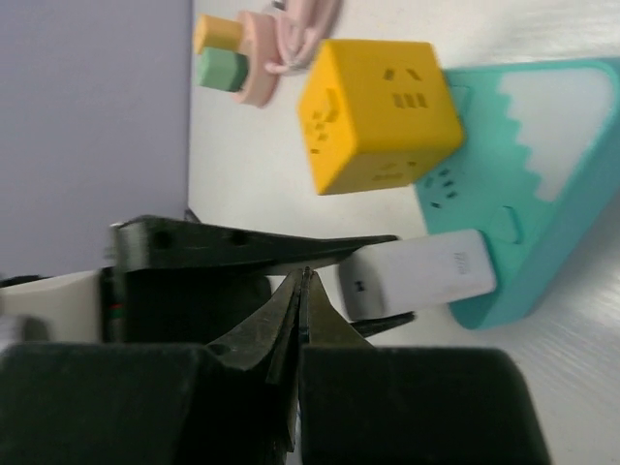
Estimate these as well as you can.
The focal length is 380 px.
Along its longest axis, how long is the white block (mm)? Number only. 73
how wide would u say the white block is
Report lengths in mm. Number only. 30
Determine whether the white block or the pink disc is closer to the camera. white block
